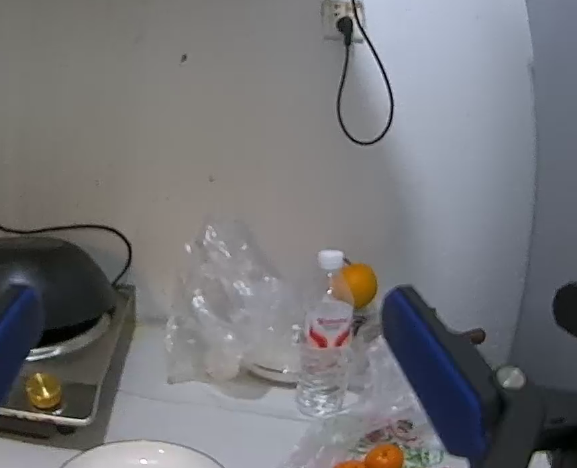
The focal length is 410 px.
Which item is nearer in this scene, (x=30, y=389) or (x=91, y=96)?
(x=30, y=389)

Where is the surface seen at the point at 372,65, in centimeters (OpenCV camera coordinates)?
(19.0, -35.0, 81.6)

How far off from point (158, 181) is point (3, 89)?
0.40 metres

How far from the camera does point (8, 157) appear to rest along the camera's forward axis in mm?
689

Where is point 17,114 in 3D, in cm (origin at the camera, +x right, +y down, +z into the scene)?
(-54.5, -23.2, 67.7)

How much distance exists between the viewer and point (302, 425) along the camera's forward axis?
0.51 m

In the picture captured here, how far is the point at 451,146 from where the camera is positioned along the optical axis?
0.89 m

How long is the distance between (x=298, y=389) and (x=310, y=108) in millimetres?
533

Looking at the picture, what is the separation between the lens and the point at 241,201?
31.77 inches

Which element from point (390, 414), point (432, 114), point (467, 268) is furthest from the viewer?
point (467, 268)

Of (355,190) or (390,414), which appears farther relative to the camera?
(355,190)

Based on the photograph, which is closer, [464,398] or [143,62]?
[464,398]

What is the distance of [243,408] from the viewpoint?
0.54m

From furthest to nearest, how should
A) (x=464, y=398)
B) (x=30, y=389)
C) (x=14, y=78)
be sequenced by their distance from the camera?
(x=14, y=78), (x=30, y=389), (x=464, y=398)

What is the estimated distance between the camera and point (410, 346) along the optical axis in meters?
0.10

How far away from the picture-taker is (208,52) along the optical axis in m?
0.74

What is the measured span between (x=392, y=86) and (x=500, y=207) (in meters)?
0.42

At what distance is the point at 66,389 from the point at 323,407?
1.082 feet

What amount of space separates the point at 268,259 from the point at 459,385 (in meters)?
0.76

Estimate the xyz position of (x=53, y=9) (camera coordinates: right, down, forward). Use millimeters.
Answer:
(-474, -460, 652)

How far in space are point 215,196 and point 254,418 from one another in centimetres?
44.0

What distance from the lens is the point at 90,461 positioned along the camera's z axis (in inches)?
13.70

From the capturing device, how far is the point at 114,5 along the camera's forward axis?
68.1 cm
